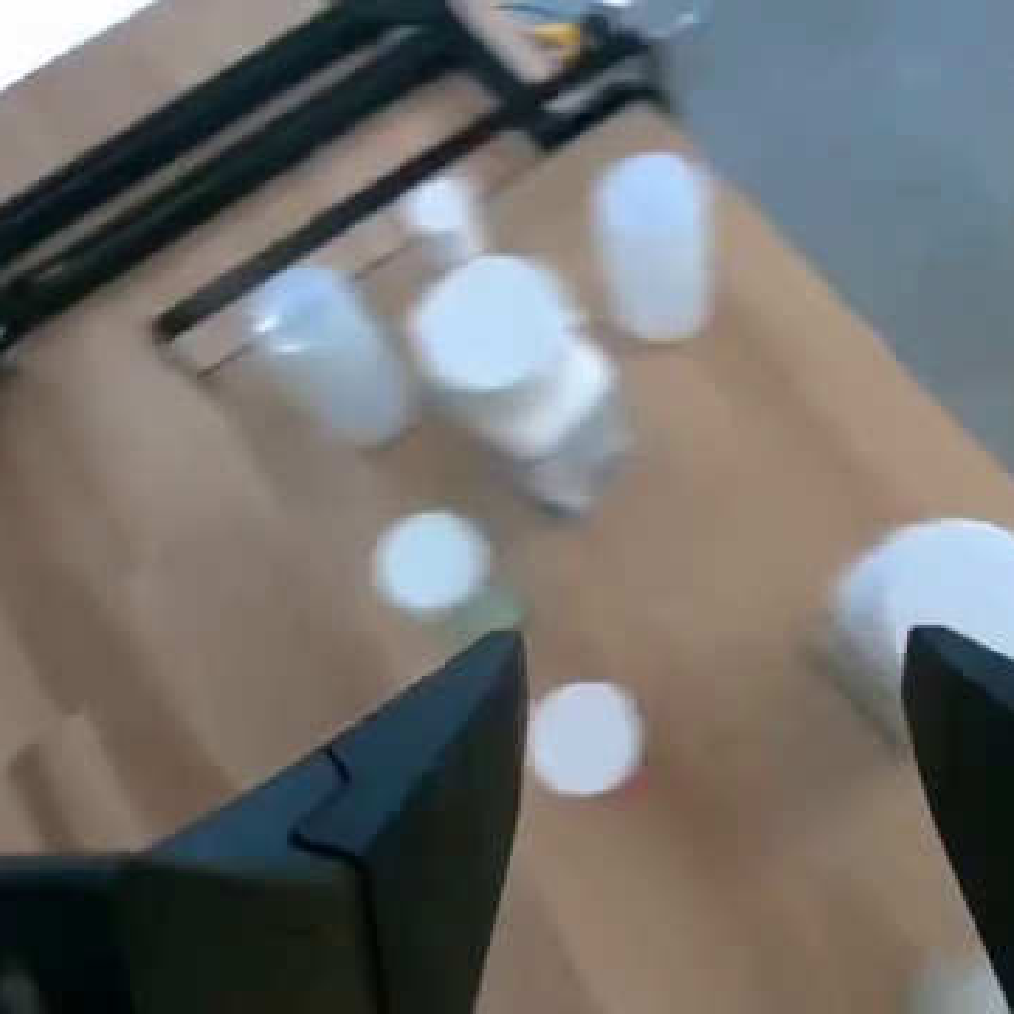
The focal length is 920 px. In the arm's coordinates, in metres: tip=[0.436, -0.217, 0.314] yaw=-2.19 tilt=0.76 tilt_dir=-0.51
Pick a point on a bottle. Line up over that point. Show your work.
Bottle: at (322, 339)
Going straight down, the gripper lands at: (740, 797)
Offset right in the picture ~ -0.115 m
Offset up in the picture ~ 0.122 m
Picture right, in the arm's axes = (cos(yaw), sin(yaw)) = (cos(-2.19), sin(-2.19)) = (-0.580, -0.814)
Picture up, in the arm's axes = (-sin(yaw), cos(yaw)) = (0.814, -0.580)
Move = offset right * picture right + offset up * picture up = -0.115 * (-0.580, -0.814) + 0.122 * (0.814, -0.580) = (0.166, 0.023) m
New position = tip + move = (0.436, -0.217) + (0.166, 0.023) = (0.602, -0.194) m
Distance to move = sqrt(0.166**2 + 0.023**2) = 0.168 m
Lined up already (within 0.02 m)? 0.168 >= 0.02, so no
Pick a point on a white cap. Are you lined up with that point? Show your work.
White cap: at (584, 736)
Going straight down, the gripper lands at: (740, 797)
Offset right in the picture ~ -0.037 m
Offset up in the picture ~ 0.008 m
Picture right, in the arm's axes = (cos(yaw), sin(yaw)) = (cos(-2.19), sin(-2.19)) = (-0.580, -0.814)
Picture up, in the arm's axes = (-sin(yaw), cos(yaw)) = (0.814, -0.580)
Move = offset right * picture right + offset up * picture up = -0.037 * (-0.580, -0.814) + 0.008 * (0.814, -0.580) = (0.028, 0.025) m
New position = tip + move = (0.436, -0.217) + (0.028, 0.025) = (0.464, -0.192) m
Distance to move = sqrt(0.028**2 + 0.025**2) = 0.038 m
Lined up (within 0.02 m)? 0.038 >= 0.02, so no
